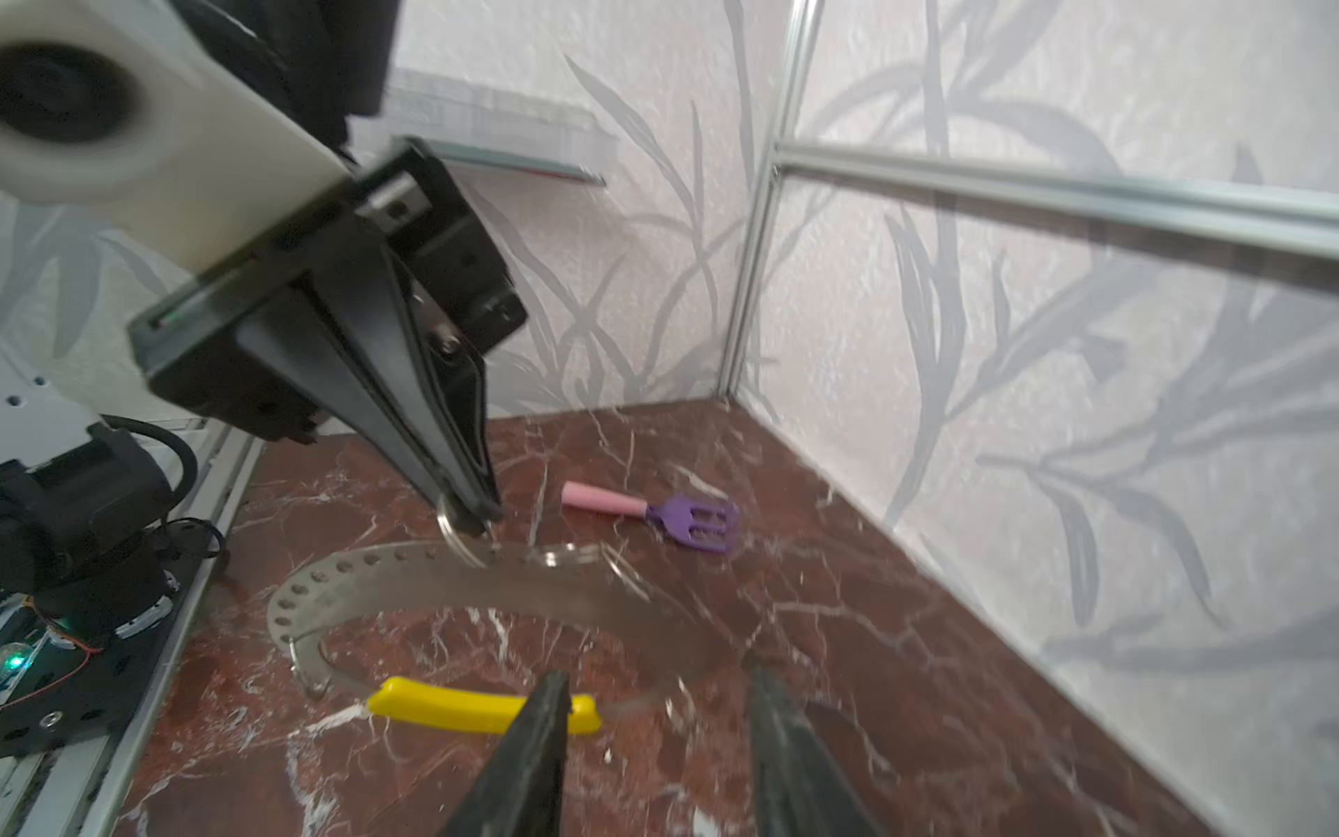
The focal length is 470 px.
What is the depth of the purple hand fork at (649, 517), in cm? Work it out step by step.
Real span ≈ 18.9 cm
Edges: (582, 509), (737, 529)
Span in pixels = √((737 - 582)² + (529 - 509)²) = 156 px
Depth = focal length × real span / span in pixels = 470 × 18.9 / 156 = 56.9 cm
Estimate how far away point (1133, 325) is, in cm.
40.9
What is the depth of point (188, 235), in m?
0.12
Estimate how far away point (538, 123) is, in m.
0.54
